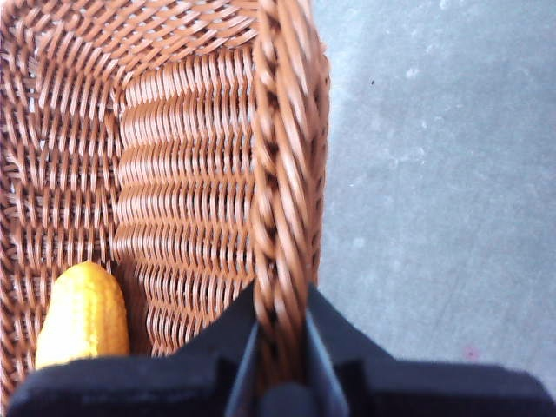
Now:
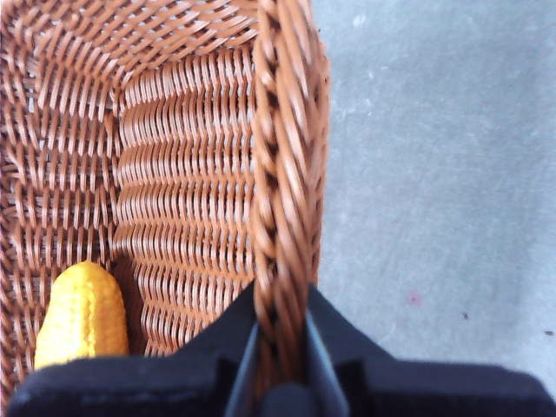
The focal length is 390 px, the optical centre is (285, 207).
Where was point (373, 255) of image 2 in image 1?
[428, 305]
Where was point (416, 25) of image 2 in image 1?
[470, 77]
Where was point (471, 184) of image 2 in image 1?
[531, 236]
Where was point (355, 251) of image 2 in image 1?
[409, 300]
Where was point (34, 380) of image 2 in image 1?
on the gripper
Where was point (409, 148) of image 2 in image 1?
[464, 197]
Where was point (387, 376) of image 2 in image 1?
on the gripper
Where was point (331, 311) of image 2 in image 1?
on the gripper
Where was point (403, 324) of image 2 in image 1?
hidden
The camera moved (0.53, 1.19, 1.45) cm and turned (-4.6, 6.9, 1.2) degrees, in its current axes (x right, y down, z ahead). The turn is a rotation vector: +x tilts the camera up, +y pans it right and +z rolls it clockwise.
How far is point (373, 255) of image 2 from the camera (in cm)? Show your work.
In image 1: (428, 305)
Lens distortion: small
With the camera's turn undone = (428, 305) rotated by (4.6, -6.9, -1.2) degrees = (376, 267)
Parallax in y = 267 - 255 = 12 px
Pixels from centre = 267 - 207 = 60 px
Depth = (focal length * move down - pixels from centre * move ahead) / parallax = (390 * 1.19 - 60 * 1.45) / 12 = (464.1 - 87) / 12 = 377.1 / 12 = 31.4 cm
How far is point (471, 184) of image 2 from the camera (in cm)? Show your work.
In image 1: (531, 236)
Lens distortion: small
With the camera's turn undone = (531, 236) rotated by (4.6, -6.9, -1.2) degrees = (469, 199)
Parallax in y = 199 - 184 = 15 px
Pixels from centre = 199 - 207 = -8 px
Depth = (focal length * move down - pixels from centre * move ahead) / parallax = (390 * 1.19 - (-8) * 1.45) / 15 = (464.1 - (-11.6)) / 15 = 475.7 / 15 = 31.7 cm
